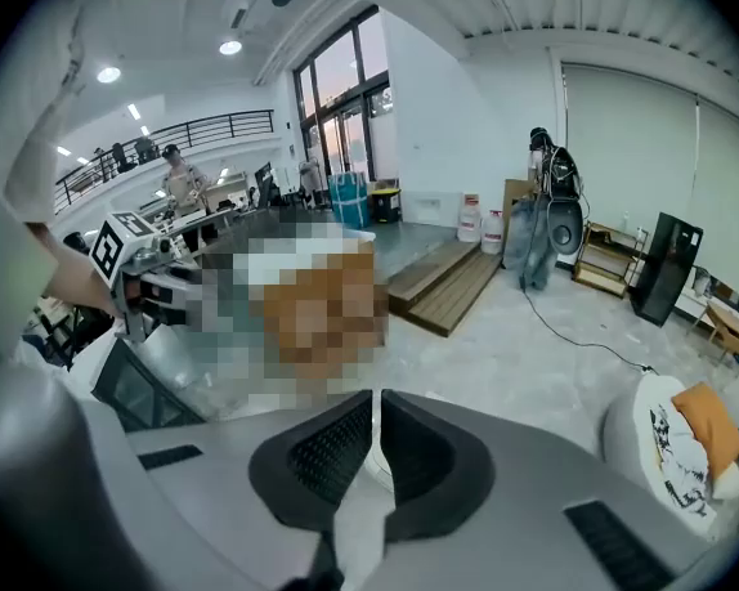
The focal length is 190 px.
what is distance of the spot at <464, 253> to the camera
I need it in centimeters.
201.5cm
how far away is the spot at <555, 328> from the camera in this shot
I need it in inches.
45.5in
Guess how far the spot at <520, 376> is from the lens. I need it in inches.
36.8in
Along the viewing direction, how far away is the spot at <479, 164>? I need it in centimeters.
207.4cm
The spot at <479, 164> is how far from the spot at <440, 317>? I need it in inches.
86.8in
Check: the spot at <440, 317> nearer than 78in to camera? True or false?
true
